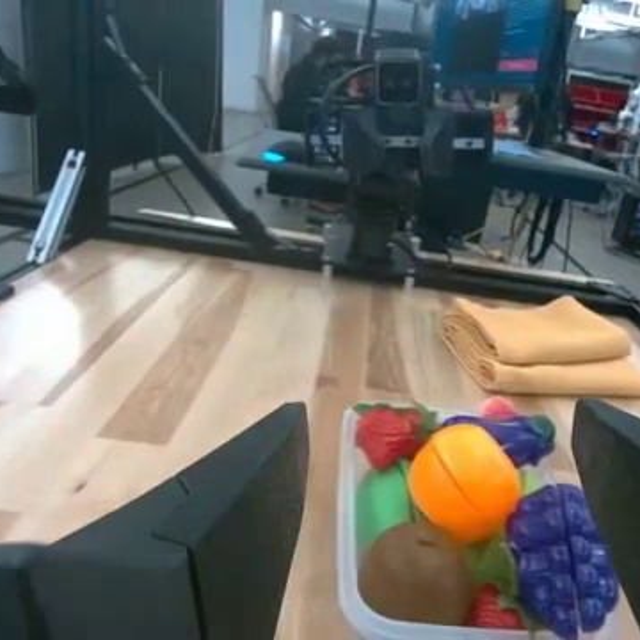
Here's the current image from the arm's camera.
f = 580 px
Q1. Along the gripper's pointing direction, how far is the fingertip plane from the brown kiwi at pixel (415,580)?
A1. 9.0 centimetres

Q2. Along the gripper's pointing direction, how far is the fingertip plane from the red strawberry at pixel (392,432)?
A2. 18.5 centimetres

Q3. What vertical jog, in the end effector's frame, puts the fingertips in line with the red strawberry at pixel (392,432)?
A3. 11.4 centimetres down

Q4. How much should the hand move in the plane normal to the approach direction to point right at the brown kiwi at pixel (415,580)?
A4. 0.1 centimetres right / 12.7 centimetres down

